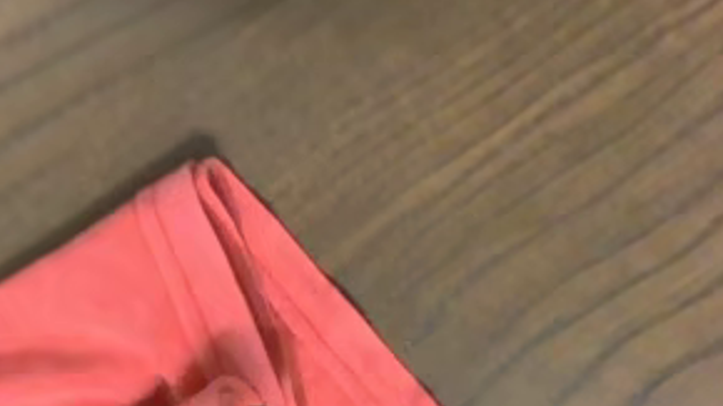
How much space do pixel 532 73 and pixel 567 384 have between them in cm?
8.8

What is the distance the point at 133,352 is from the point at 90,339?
0.043ft

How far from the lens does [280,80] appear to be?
24.0cm

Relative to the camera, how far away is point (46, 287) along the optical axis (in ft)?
0.746

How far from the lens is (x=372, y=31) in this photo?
241 millimetres

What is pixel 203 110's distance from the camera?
24.0cm

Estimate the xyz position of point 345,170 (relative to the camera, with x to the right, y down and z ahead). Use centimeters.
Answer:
(-0.6, -1.0, 23.9)

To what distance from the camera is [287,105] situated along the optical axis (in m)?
0.240

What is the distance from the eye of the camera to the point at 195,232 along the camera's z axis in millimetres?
227

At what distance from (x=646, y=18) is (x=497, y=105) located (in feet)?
0.158

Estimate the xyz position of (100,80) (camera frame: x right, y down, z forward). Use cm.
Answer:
(-8.0, -3.8, 24.0)

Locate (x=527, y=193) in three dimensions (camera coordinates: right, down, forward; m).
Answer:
(0.045, -0.003, 0.239)

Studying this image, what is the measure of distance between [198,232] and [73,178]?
0.151 ft

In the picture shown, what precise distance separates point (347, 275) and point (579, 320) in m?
0.065

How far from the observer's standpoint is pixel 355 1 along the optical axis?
242 millimetres

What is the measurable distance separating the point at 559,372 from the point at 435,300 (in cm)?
3.9

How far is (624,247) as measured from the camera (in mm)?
239

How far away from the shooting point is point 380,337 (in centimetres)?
23.6
